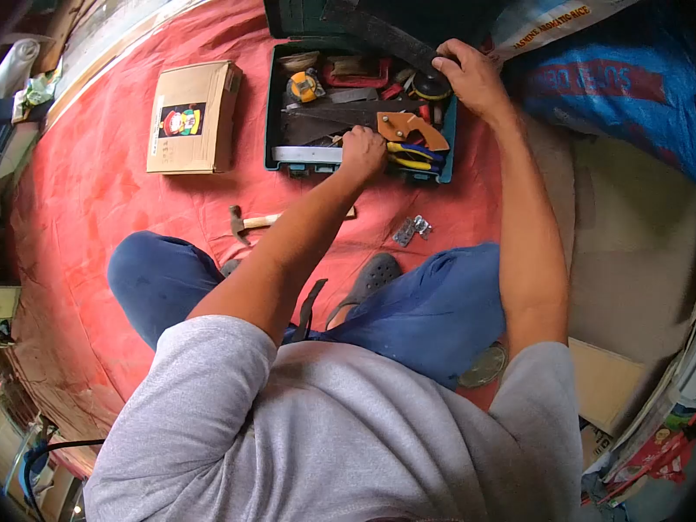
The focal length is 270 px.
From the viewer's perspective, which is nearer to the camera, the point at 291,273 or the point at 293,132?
the point at 291,273

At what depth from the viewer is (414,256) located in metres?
0.679

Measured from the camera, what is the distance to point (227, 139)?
54.3cm

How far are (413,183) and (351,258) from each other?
0.794ft

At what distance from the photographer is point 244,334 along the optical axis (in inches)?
7.65

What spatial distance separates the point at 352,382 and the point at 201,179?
22.88 inches

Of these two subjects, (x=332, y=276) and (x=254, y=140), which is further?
(x=332, y=276)

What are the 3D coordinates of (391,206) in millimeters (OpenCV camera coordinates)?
(105, -131, 630)

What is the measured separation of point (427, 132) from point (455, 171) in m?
0.149

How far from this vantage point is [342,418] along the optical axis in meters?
0.204

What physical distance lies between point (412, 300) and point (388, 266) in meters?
0.251

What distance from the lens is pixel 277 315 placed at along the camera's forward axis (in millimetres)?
242

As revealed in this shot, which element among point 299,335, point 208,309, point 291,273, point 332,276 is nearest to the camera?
point 208,309

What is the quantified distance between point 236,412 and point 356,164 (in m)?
0.389

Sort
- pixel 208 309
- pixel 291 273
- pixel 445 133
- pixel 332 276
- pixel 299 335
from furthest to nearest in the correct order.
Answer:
pixel 332 276, pixel 445 133, pixel 299 335, pixel 291 273, pixel 208 309

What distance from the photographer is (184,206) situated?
583 millimetres

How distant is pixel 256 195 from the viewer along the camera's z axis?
2.007ft

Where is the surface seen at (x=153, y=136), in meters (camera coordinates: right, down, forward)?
(-0.463, -0.299, 0.463)

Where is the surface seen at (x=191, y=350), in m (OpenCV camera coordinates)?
(-0.116, 0.066, 0.166)

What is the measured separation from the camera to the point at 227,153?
0.556 meters

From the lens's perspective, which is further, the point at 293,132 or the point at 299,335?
the point at 293,132

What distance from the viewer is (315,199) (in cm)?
33.4

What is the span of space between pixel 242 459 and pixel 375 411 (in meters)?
0.139
